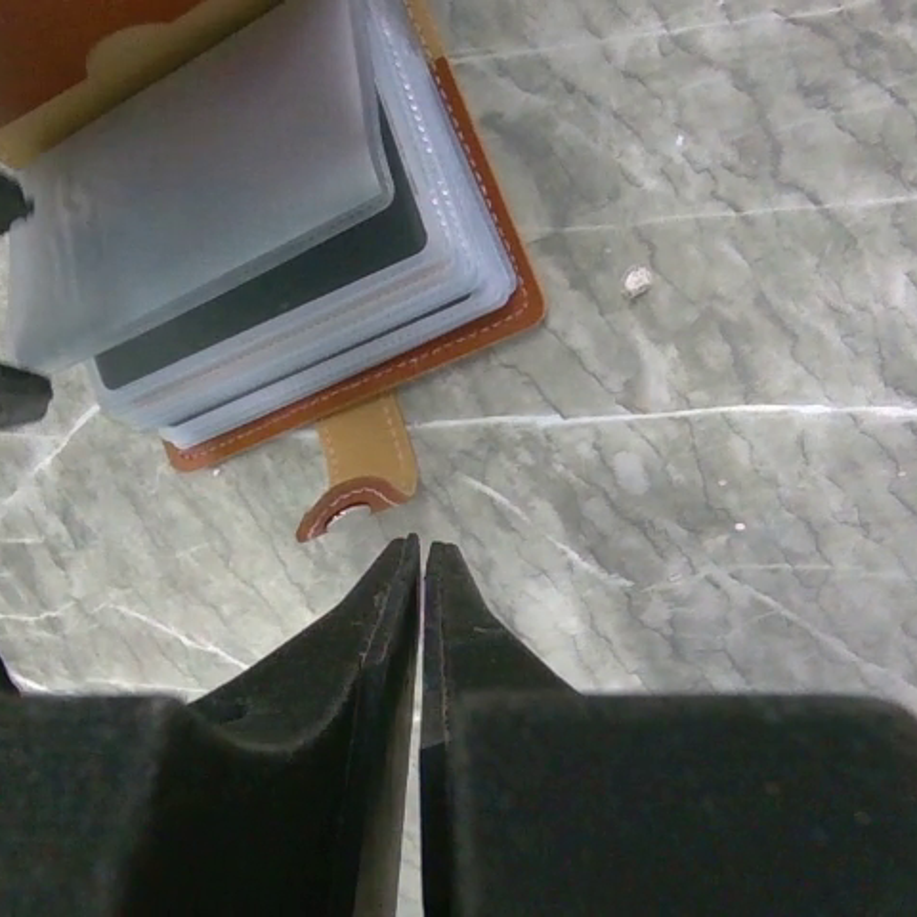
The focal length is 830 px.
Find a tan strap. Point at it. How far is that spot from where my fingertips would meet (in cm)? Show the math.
Where the fingertips would meet: at (420, 559), depth: about 14.9 cm
Tan strap: at (373, 472), depth: about 19.3 cm
Forward = object depth - fingertip depth = 19.3 - 14.9 = 4.4 cm
Right of the fingertips: about -1.3 cm
Down from the fingertips: about -1.4 cm
Total distance = sqrt(forward^2 + right^2 + down^2) = sqrt(4.4^2 + (-1.3)^2 + (-1.4)^2) = 4.8 cm
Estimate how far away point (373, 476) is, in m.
0.19
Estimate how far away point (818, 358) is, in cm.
16.3
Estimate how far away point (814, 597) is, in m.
0.17
